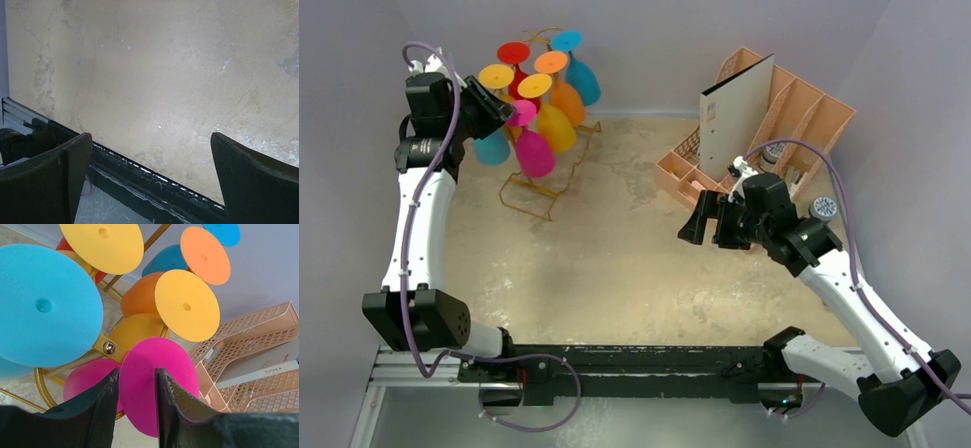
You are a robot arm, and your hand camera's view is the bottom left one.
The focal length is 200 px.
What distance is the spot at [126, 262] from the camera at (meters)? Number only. 0.161
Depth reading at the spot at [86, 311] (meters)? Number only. 0.131
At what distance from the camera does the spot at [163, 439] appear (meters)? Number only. 0.110
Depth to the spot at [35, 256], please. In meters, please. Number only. 0.116
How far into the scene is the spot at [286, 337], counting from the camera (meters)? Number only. 0.568
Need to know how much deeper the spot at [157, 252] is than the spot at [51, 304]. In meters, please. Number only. 0.388
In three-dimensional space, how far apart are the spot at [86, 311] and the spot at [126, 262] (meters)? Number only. 0.057
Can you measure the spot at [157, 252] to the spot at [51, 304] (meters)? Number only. 0.441
